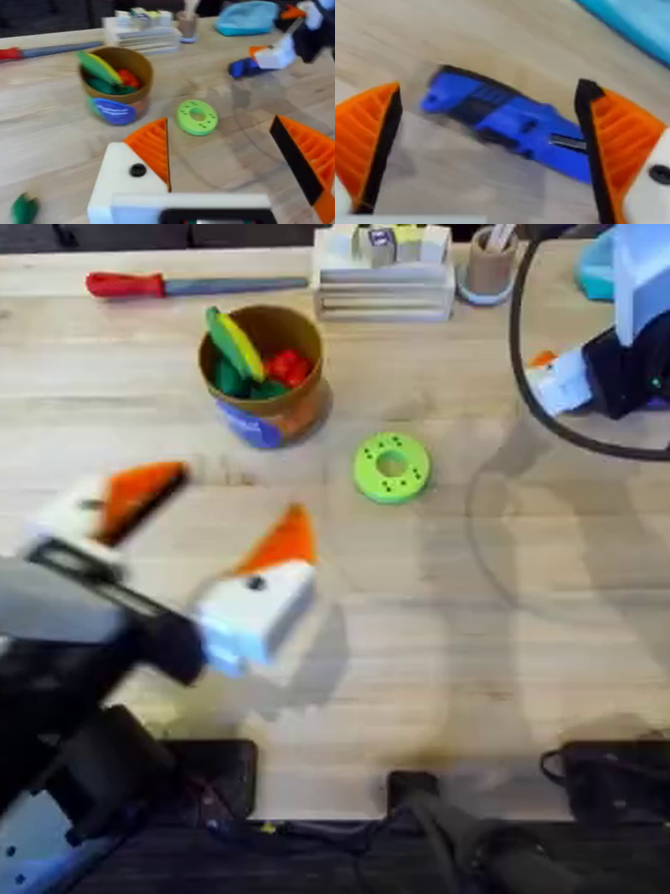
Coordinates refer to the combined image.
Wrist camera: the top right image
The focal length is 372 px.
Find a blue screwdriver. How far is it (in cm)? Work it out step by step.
Position in the image: (501, 120)
Opposite edges: (503, 146), (525, 96)
Span in the image = √((525 - 503)² + (146 - 96)²) = 55 px
Actual span ≈ 4.6 cm
Depth = focal length × actual span / span in the image = 372 × 4.6 / 55 = 31.1 cm
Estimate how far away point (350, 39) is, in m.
0.314
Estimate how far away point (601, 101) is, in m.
0.181
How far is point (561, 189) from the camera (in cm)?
35.1
